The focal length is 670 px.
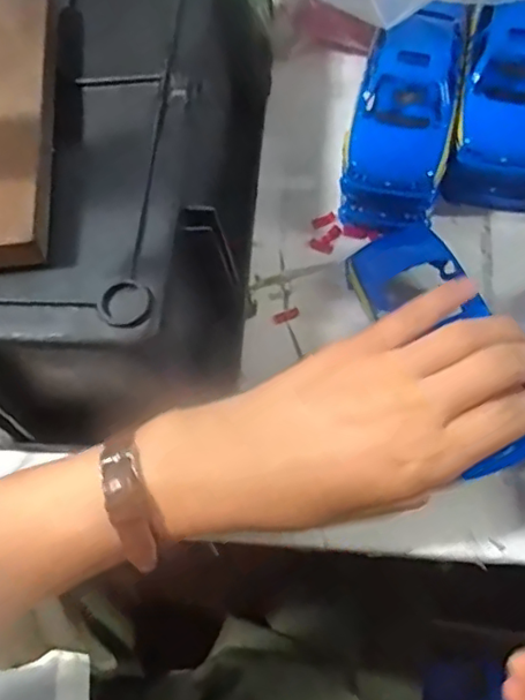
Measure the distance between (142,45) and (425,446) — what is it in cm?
23.2

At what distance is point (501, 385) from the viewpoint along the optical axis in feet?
0.84

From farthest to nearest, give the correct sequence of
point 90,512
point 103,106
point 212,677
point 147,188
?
point 212,677 → point 103,106 → point 147,188 → point 90,512

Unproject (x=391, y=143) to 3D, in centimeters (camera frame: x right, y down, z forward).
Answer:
(6.6, -10.6, 33.9)

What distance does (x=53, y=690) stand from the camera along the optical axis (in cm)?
41.6

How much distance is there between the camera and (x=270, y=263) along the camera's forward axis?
1.206 feet

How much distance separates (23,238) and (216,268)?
95 millimetres

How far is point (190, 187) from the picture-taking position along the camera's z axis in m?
0.29

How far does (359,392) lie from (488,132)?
17.2 cm

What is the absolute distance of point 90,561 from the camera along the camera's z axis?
0.853 feet

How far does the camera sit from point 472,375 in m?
0.26

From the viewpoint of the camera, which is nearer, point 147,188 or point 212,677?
point 147,188

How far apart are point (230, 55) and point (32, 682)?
0.40m

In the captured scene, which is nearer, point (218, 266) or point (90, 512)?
point (90, 512)

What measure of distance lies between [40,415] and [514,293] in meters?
0.25

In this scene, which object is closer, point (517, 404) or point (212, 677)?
point (517, 404)

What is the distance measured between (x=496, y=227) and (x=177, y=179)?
18.4 cm

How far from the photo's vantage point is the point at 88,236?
0.913 ft

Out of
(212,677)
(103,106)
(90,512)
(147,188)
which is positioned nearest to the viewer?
(90,512)

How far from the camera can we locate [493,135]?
33.7 centimetres

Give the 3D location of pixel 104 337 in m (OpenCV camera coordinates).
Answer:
(-0.061, -0.005, 0.258)

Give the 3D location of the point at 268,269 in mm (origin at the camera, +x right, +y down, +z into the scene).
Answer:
(3, -45, 367)

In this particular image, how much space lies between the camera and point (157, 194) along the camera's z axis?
0.924 ft
